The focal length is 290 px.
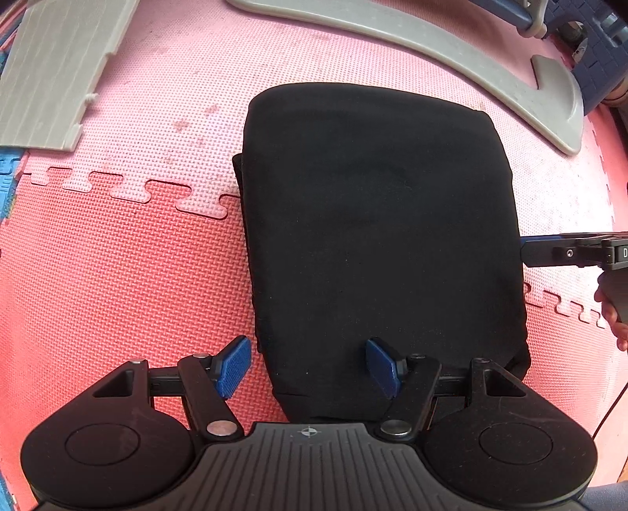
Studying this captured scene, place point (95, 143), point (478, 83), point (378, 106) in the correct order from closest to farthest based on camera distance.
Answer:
point (378, 106), point (95, 143), point (478, 83)

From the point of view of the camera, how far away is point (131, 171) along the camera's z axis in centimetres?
21.4

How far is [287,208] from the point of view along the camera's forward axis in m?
0.15

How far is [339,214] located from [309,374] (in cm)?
8.7

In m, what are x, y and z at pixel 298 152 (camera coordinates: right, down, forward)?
(-0.008, -0.071, 0.156)

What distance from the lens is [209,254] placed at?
219mm

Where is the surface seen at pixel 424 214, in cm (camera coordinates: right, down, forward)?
(7.1, -3.9, 17.3)

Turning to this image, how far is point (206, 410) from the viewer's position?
0.07 metres

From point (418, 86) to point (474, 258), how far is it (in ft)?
0.73

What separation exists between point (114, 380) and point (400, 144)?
0.20 metres

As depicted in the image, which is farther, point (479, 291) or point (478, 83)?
point (478, 83)

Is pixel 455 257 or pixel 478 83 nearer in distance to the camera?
pixel 455 257

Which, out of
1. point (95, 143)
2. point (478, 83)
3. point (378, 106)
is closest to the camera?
point (378, 106)

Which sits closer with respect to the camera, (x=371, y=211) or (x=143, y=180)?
(x=371, y=211)

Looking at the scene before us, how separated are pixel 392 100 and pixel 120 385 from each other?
0.21m

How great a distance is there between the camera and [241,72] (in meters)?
0.24

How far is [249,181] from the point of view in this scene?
15.7cm

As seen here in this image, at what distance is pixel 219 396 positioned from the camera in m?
0.07

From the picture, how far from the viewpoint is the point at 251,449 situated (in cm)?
5.5

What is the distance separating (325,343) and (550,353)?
12.43 inches

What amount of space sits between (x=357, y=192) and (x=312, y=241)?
0.132 feet

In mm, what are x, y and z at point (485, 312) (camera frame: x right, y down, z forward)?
(123, 25, 180)

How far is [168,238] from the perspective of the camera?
8.47 inches
